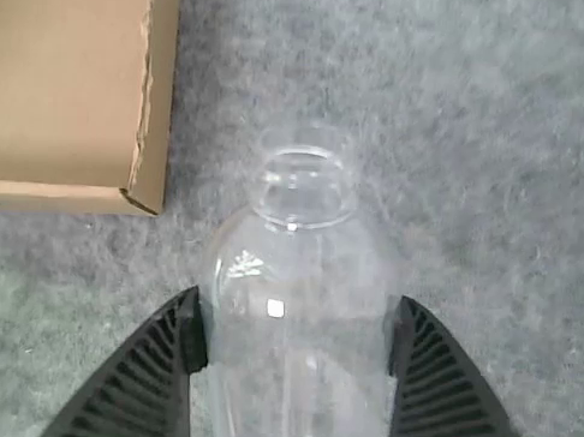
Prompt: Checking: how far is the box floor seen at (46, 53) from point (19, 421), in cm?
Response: 18.2

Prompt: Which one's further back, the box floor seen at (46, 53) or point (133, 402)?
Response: box floor seen at (46, 53)

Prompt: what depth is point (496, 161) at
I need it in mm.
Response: 270

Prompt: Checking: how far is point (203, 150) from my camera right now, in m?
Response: 0.274

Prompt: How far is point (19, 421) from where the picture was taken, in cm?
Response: 24.8

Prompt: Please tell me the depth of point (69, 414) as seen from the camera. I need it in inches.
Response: 3.5

